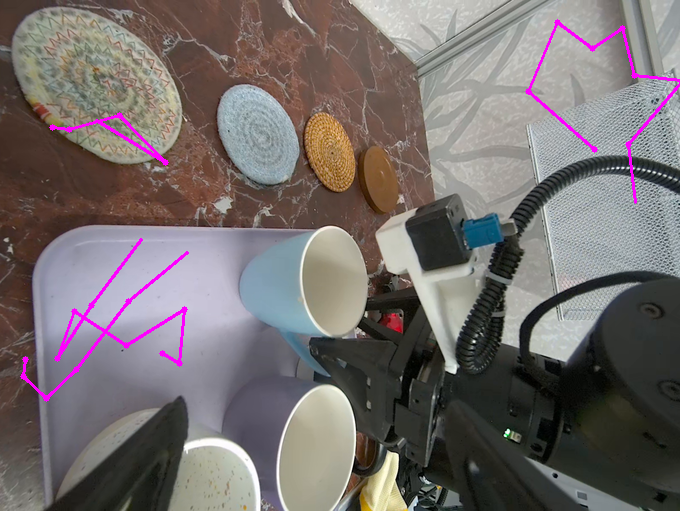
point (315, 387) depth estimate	0.225 meters
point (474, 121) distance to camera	0.727 meters
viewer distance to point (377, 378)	0.183 meters
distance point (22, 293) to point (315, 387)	0.203 meters
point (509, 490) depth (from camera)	0.068 meters
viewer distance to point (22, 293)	0.161 meters
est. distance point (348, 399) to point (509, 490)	0.169 meters
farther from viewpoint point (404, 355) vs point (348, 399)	point (348, 399)
